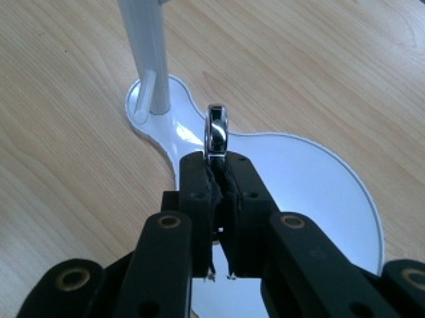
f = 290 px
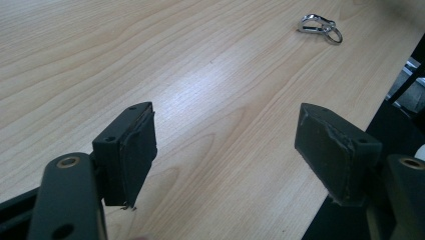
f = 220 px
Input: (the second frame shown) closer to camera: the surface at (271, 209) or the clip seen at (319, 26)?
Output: The surface at (271, 209), by the look of it.
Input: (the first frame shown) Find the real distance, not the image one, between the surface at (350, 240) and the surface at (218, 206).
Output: Close to 0.190 metres.
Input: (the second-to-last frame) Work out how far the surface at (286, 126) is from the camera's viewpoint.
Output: The camera is 0.267 metres from the surface at (286, 126).
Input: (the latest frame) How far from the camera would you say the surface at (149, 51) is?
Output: Around 0.195 metres.
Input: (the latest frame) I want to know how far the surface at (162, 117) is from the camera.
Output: Somewhere near 0.172 metres.
